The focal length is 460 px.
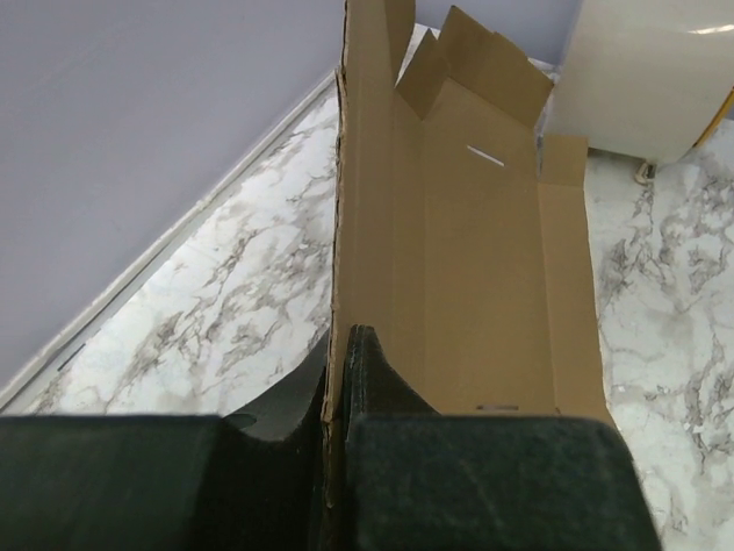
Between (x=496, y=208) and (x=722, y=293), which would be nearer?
(x=496, y=208)

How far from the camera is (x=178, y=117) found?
0.57 meters

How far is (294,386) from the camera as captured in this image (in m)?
0.09

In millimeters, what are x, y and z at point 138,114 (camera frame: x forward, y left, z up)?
(522, 262, 184)

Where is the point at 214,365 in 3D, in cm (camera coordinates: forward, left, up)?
(51.9, 17.4, -10.3)

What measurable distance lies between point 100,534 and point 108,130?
0.57m

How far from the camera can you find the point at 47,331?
0.54 metres

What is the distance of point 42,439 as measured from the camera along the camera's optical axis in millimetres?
32

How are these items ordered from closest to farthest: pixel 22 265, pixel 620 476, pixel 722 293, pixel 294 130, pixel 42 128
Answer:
pixel 620 476, pixel 42 128, pixel 22 265, pixel 722 293, pixel 294 130

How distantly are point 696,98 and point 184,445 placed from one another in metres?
0.60

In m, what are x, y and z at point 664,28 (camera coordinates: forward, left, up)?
(0.452, -0.299, 0.248)

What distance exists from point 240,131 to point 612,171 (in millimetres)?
537

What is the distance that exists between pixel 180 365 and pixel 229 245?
16.8cm

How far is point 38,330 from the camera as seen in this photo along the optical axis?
53.0cm

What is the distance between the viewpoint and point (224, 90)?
613mm

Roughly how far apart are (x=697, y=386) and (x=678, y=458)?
0.276 ft

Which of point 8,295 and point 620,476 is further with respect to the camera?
point 8,295

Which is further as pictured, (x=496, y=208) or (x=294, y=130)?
(x=294, y=130)

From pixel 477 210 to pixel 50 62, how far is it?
1.419 ft

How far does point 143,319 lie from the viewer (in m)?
0.56

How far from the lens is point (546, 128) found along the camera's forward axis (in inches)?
22.97

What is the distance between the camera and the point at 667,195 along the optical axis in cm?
60.7

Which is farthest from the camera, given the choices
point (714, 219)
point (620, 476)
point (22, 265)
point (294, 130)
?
point (294, 130)
